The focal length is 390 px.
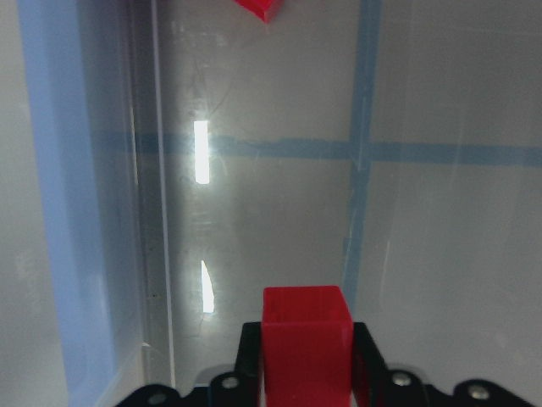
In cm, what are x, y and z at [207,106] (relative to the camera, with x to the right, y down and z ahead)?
(-3.5, -5.2, 20.8)

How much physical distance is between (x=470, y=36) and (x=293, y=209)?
12.5cm

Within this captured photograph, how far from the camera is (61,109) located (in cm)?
20.2

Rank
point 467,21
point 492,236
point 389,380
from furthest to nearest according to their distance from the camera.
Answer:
point 492,236
point 467,21
point 389,380

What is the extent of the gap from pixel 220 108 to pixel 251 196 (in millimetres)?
50

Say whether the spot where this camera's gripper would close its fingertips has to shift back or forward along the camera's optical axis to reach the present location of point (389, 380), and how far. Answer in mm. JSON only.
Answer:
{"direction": "back", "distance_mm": 48}

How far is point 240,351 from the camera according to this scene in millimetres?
134

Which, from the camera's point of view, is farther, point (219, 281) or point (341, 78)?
point (219, 281)

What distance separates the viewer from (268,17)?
192 millimetres

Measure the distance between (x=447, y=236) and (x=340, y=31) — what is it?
0.415ft

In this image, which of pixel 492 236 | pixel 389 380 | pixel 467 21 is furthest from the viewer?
pixel 492 236

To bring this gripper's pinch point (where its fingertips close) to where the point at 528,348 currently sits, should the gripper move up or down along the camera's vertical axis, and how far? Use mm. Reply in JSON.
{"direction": "down", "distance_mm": 33}

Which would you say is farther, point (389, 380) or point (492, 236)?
point (492, 236)

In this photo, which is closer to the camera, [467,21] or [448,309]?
[467,21]

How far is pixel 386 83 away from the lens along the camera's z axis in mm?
202

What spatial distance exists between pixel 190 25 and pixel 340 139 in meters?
0.10

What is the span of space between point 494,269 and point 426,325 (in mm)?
52

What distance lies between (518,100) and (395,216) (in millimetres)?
87

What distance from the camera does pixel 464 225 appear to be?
222mm

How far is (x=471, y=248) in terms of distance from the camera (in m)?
0.23

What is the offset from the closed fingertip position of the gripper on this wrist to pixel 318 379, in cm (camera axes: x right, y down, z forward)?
(0.4, 0.8, -1.3)

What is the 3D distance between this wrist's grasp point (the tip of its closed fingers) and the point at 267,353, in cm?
2.3

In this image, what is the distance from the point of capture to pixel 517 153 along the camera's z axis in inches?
8.36

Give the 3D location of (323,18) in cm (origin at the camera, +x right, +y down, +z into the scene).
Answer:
(2.5, -9.2, 19.2)

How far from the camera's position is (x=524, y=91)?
0.20 meters

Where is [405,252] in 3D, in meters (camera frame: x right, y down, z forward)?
(0.076, 0.027, 0.226)

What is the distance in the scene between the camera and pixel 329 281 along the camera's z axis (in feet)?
0.77
